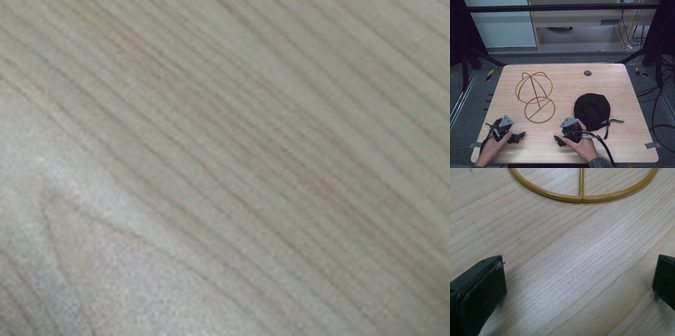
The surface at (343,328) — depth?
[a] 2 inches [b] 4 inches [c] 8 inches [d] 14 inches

b

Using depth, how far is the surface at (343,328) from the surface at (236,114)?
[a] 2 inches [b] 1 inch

a

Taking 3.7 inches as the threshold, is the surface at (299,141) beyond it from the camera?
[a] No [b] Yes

b

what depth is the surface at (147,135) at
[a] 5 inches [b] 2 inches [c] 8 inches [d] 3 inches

a

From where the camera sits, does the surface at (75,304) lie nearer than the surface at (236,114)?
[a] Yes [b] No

a

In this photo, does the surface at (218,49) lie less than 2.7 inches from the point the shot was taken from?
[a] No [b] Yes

a

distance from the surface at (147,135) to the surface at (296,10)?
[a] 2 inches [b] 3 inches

a

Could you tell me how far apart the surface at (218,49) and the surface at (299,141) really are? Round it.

1 inch.

